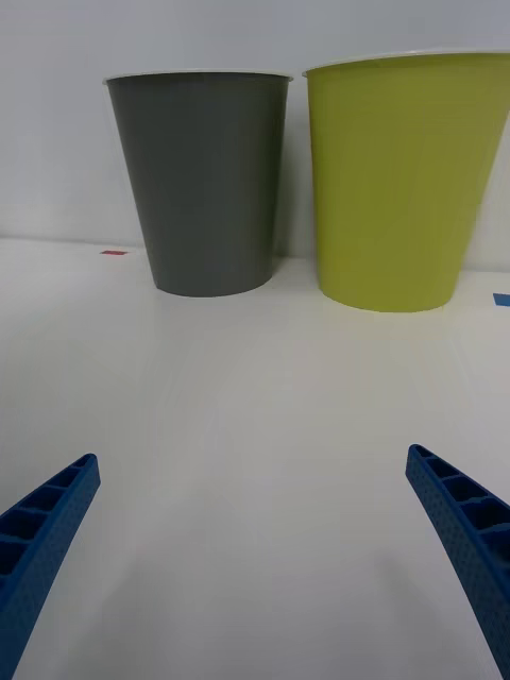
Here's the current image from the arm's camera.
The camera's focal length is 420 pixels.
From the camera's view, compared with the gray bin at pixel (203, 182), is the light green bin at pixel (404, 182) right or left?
Right.
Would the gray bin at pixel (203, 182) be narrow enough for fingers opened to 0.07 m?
No.
